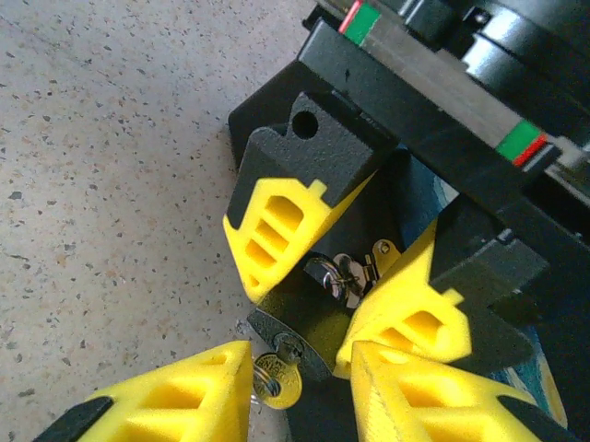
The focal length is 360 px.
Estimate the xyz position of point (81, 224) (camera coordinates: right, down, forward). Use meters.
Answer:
(-0.092, 0.000, 0.153)

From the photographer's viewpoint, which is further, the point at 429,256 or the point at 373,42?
the point at 429,256

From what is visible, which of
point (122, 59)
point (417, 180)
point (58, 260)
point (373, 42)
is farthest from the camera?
point (122, 59)

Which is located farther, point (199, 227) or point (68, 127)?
point (199, 227)

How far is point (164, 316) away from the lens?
165 millimetres

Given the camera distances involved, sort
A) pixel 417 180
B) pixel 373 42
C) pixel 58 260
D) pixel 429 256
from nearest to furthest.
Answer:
pixel 373 42
pixel 429 256
pixel 58 260
pixel 417 180

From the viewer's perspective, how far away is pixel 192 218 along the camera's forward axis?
0.627 feet

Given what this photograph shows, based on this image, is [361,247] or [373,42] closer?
[373,42]

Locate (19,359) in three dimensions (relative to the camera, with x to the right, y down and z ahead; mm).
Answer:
(-97, 47, 125)

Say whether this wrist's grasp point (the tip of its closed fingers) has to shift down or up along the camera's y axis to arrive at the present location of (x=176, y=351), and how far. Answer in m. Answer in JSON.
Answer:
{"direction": "down", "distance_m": 0.023}

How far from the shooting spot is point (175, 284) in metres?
0.17

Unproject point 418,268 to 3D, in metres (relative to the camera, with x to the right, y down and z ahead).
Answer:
(0.029, 0.010, 0.086)

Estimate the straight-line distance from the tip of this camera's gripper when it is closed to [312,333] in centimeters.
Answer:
1.8

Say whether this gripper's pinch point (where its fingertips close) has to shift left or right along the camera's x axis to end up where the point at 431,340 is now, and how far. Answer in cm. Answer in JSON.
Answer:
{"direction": "right", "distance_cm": 3.1}

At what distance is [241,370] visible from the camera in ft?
0.26

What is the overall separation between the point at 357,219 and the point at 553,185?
93 millimetres

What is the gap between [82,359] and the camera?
0.14 meters

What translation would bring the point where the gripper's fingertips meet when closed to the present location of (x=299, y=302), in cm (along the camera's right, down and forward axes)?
(0.0, -0.9, 2.4)

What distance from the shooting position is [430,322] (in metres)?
0.09

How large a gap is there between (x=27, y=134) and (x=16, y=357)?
0.291ft

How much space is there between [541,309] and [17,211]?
17.0 cm

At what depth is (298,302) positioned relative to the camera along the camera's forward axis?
4.59 inches

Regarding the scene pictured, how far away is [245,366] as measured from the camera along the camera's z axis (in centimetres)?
8.3

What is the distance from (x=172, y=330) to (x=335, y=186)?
124mm

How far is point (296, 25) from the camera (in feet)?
1.09

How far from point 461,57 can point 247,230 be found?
65 millimetres

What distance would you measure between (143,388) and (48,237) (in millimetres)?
106
